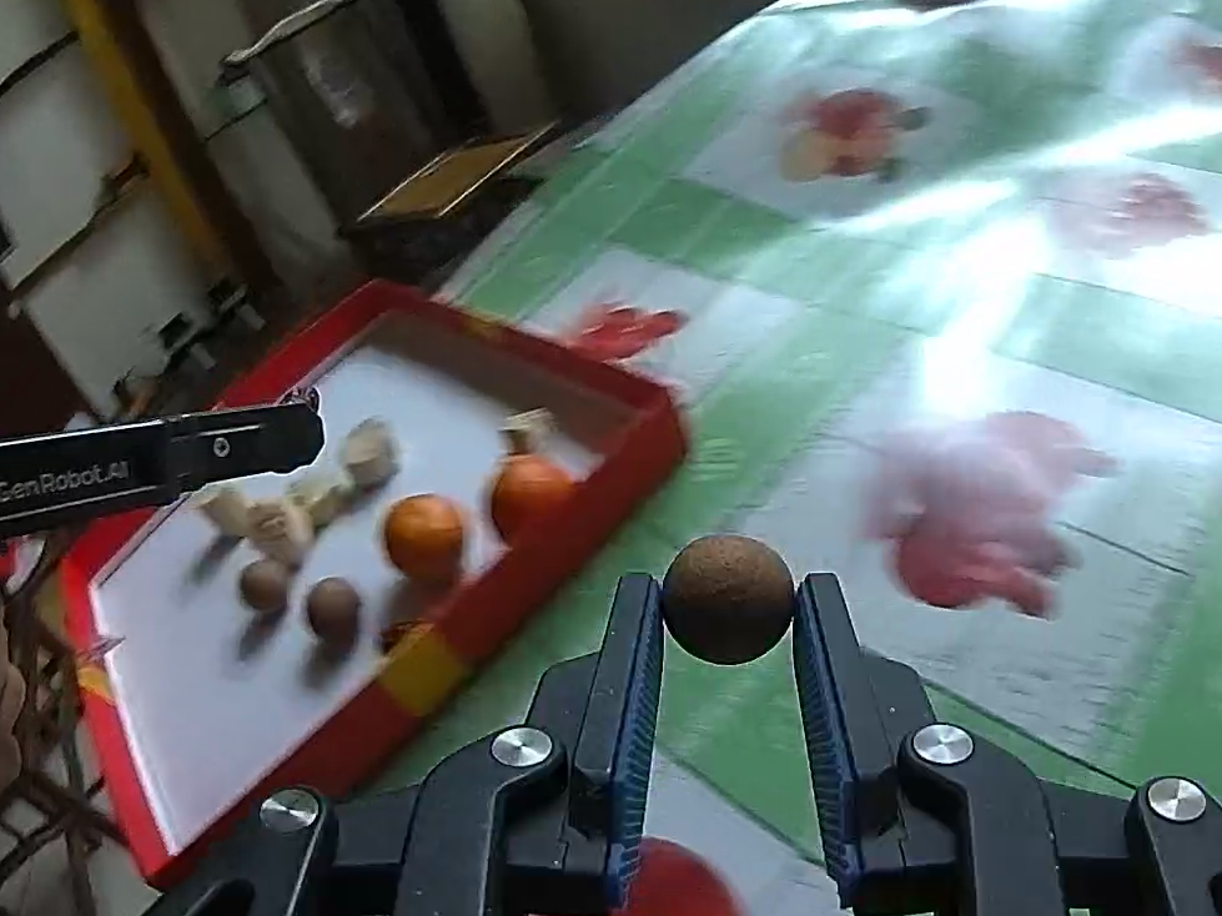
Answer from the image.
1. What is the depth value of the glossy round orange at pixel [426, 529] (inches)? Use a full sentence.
The depth of the glossy round orange at pixel [426, 529] is 10.2 inches.
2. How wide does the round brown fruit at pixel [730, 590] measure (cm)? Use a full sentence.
Edge to edge, the round brown fruit at pixel [730, 590] spans 2.0 centimetres.
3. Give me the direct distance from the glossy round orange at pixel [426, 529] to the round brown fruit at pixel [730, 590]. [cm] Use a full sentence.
The Euclidean distance from the glossy round orange at pixel [426, 529] to the round brown fruit at pixel [730, 590] measures 17.9 centimetres.
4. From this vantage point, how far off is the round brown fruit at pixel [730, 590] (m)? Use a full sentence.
The camera is separated from the round brown fruit at pixel [730, 590] by 0.113 metres.
